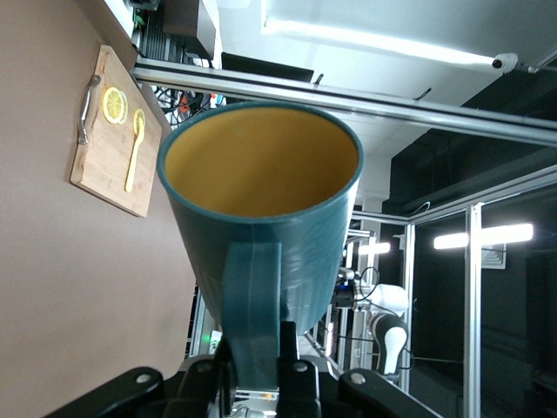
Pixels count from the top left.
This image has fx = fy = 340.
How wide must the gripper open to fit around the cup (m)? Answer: 0.061m
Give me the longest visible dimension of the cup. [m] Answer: 0.100m
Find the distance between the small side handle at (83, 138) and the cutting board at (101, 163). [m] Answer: 0.062m
